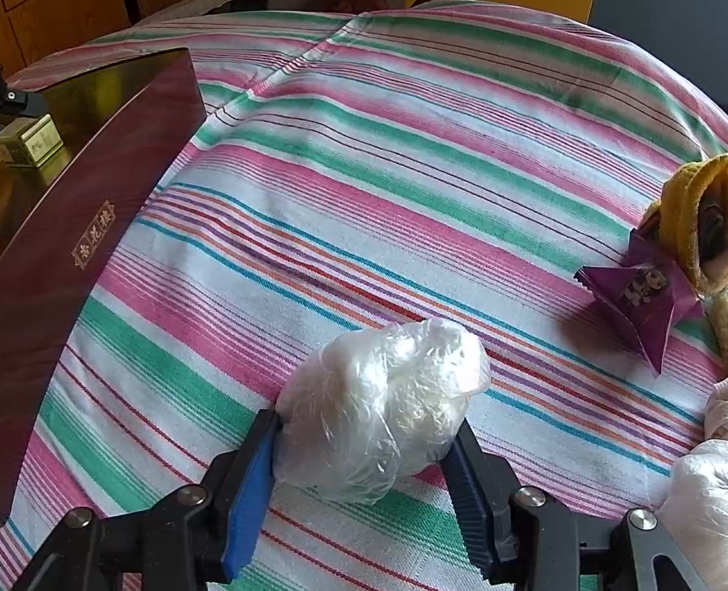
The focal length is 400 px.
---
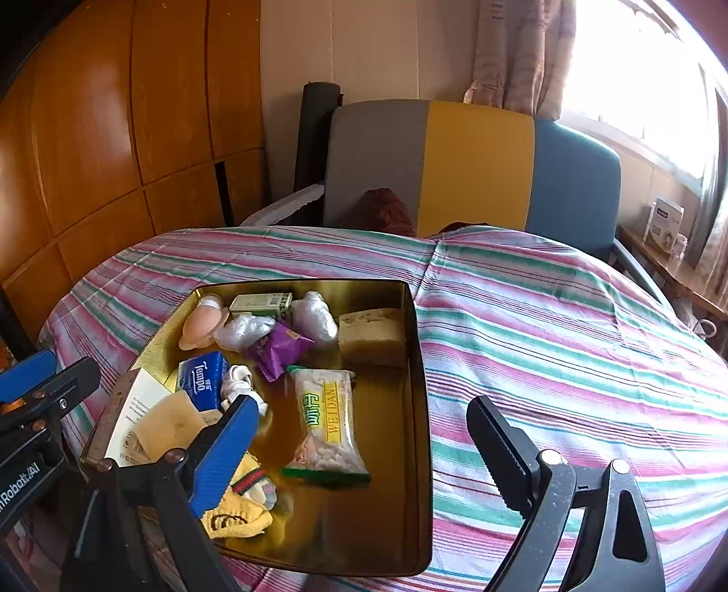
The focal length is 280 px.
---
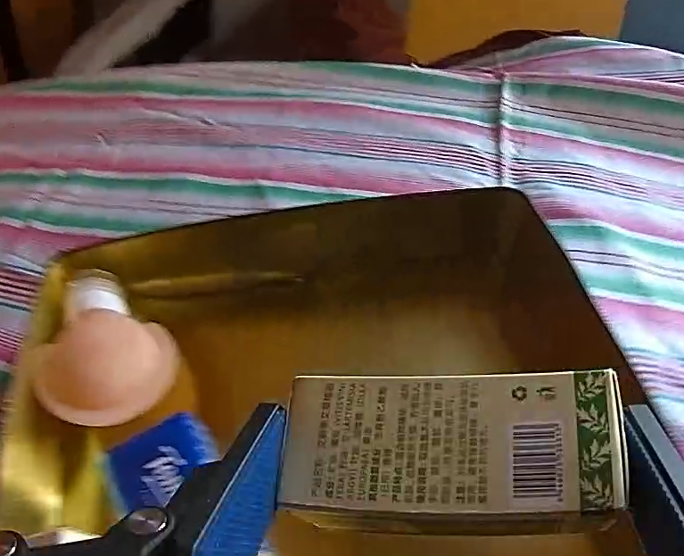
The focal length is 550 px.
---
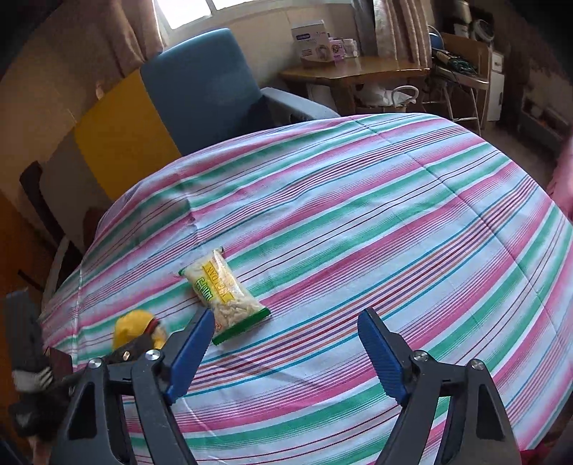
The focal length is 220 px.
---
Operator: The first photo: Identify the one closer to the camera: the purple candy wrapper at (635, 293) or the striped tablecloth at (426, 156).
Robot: I'd say the purple candy wrapper.
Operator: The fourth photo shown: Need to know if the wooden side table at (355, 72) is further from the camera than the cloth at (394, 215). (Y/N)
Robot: Y
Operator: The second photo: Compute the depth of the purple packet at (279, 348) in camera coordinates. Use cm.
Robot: 24.9 cm.
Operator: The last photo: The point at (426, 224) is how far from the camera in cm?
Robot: 20.5 cm or so.
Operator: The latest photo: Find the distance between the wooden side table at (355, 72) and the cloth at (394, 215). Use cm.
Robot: That's roughly 67.6 cm.
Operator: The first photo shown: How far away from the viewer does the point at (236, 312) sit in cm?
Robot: About 14.9 cm.
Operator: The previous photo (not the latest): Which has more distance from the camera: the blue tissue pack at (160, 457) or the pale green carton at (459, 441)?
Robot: The blue tissue pack is further away.
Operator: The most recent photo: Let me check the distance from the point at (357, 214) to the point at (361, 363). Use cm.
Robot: They're about 15.7 cm apart.
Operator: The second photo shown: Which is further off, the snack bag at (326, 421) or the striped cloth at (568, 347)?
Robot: The striped cloth is further away.
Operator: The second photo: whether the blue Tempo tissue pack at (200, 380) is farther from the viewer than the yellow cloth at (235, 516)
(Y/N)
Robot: Y
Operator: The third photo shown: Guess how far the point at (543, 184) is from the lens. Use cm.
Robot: 38.3 cm, roughly.
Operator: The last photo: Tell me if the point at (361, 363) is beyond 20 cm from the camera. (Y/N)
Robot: N
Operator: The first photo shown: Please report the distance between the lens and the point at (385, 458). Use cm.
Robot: I'd estimate 9.1 cm.
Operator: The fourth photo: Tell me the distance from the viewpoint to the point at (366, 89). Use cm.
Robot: That's 64.7 cm.
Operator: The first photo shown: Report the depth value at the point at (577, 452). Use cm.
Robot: I'd estimate 12.2 cm.
